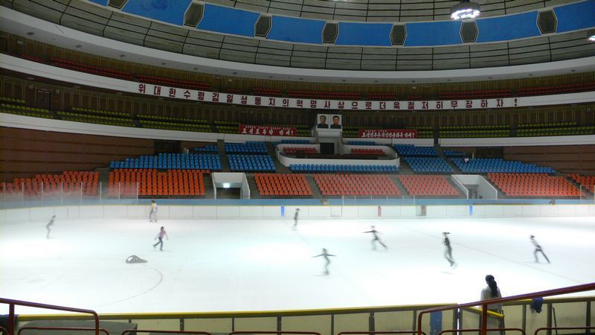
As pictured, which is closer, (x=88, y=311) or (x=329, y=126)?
(x=88, y=311)

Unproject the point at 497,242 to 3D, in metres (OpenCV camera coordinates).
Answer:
(8.07, 3.01, 15.16)

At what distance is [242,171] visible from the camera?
28.5 metres

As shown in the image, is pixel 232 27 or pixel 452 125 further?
pixel 452 125

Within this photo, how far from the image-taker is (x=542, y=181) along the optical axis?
29.7 metres

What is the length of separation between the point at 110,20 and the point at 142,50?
2733mm

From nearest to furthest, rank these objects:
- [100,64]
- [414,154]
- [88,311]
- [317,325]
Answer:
[88,311], [317,325], [100,64], [414,154]

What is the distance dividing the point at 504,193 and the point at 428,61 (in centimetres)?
1318

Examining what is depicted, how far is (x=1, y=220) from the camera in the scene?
1703cm

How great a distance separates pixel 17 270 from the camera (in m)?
9.77

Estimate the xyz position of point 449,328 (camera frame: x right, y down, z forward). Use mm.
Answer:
(1996, 2113, 4941)

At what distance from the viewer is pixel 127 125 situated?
28.2 meters

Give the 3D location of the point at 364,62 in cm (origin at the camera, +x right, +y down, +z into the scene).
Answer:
(601, -951, 3403)

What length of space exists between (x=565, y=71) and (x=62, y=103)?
3935cm

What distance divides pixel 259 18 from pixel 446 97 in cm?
1872

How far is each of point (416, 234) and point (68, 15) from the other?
80.6ft

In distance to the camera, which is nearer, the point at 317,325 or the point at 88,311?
the point at 88,311

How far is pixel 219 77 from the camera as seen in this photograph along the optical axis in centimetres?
3472

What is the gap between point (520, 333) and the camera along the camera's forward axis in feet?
15.9

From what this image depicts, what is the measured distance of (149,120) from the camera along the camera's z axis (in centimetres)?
3088

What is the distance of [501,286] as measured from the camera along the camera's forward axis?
908 centimetres

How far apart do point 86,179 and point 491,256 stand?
2256 cm

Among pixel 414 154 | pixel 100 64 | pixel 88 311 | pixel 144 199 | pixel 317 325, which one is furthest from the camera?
pixel 414 154
